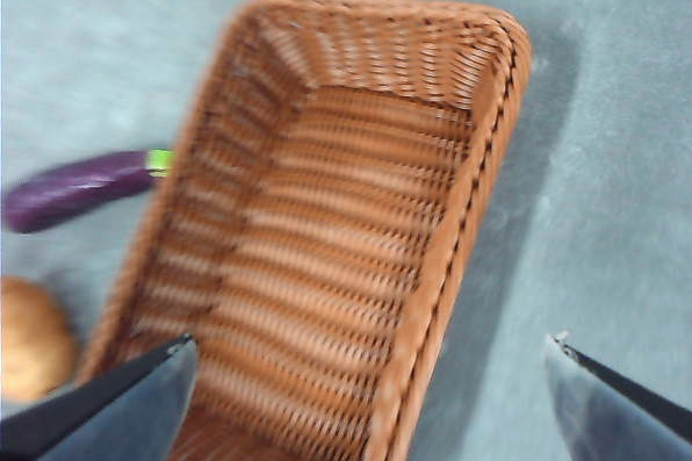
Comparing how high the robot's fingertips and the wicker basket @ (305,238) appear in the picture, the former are lower.
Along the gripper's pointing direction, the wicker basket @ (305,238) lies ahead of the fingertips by 200 millimeters.
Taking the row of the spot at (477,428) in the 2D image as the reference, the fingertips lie above it.
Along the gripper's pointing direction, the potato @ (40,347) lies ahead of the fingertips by 183 millimeters.
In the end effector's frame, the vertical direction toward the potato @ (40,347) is down.
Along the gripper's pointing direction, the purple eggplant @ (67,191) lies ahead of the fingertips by 248 millimeters.
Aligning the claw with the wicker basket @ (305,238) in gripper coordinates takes 47 millimeters left and 43 millimeters down.
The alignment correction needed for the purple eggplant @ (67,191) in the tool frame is 221 millimeters left and 25 millimeters down.
